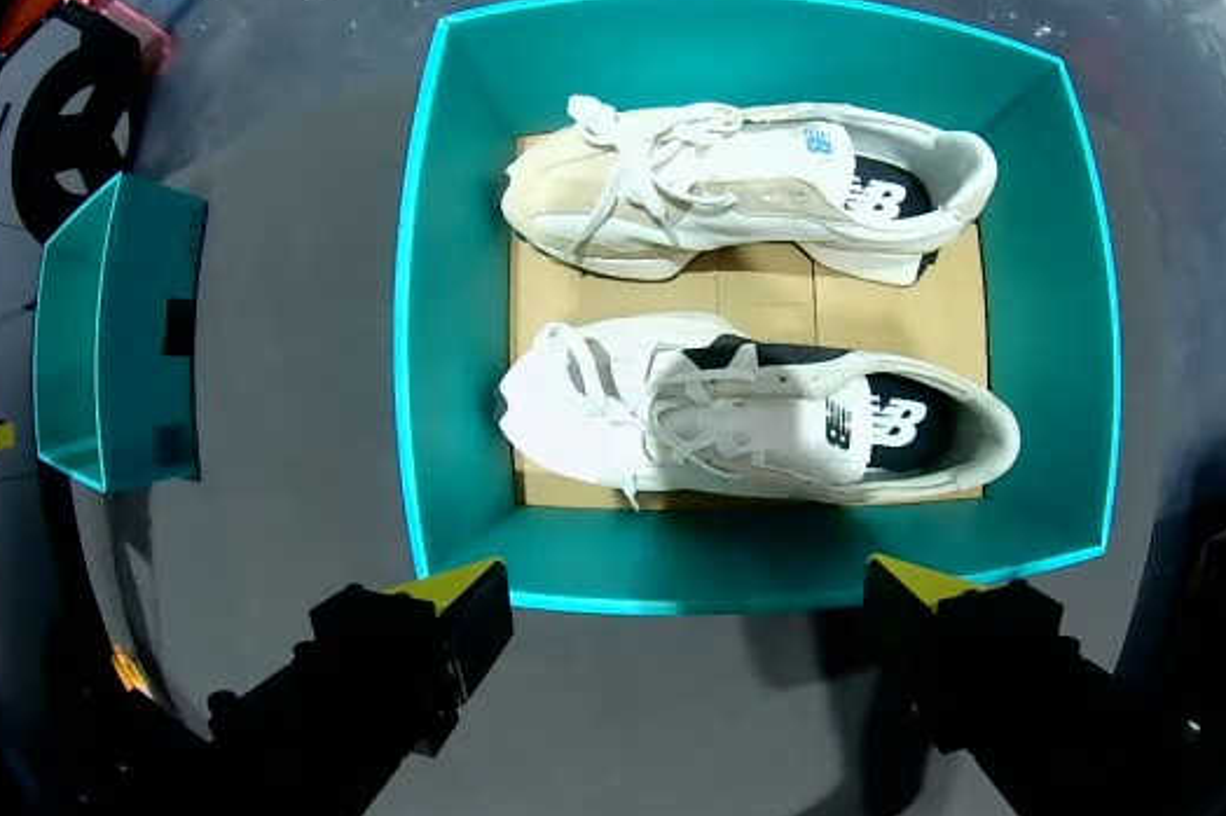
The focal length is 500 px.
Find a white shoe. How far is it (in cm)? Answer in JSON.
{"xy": [759, 419], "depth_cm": 23.4}
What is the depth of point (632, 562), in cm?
23.8
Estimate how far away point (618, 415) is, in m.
0.25
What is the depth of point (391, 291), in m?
0.33
